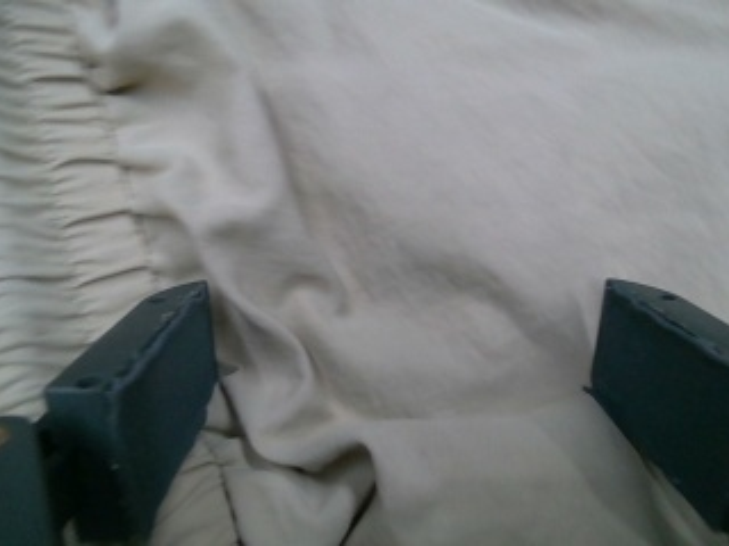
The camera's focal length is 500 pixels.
(1) Tell me the distance between the surface at (404, 180) and the surface at (62, 108).
Solution: Roughly 3.7 in
(2) The surface at (727, 196) from the surface at (459, 242), distance?
Solution: Roughly 3.2 in
(3) How far is the surface at (591, 401) away from the surface at (358, 396)?
Solution: Roughly 1.7 in
(4) Need depth of the surface at (591, 401) from the camera.
Solution: Roughly 3.7 in
(5) Tell me the distance from the viewpoint to the surface at (727, 196).
Solution: Roughly 5.2 in
